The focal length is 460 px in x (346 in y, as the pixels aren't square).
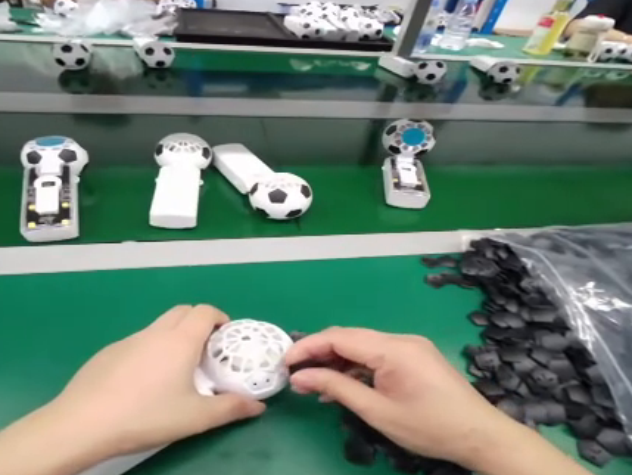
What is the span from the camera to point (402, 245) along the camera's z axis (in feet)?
1.549

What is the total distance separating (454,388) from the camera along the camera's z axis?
9.83 inches

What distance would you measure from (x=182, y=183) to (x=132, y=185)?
125 millimetres

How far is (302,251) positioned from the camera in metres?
0.451

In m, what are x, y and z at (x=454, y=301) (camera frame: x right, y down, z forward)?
(0.119, 0.073, 0.428)

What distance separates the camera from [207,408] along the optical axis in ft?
0.833

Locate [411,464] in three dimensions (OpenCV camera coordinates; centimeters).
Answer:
(5.6, 18.2, 30.2)

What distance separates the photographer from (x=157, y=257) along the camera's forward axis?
1.391 feet

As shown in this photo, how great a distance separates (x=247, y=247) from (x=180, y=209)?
85mm

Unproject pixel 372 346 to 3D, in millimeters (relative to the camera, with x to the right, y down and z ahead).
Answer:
(29, 76, 258)

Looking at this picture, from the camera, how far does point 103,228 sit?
0.455 metres

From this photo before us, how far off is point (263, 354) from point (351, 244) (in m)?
0.203

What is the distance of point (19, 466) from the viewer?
0.196 meters

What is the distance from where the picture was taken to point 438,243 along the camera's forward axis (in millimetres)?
475

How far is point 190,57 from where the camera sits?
9.648 feet
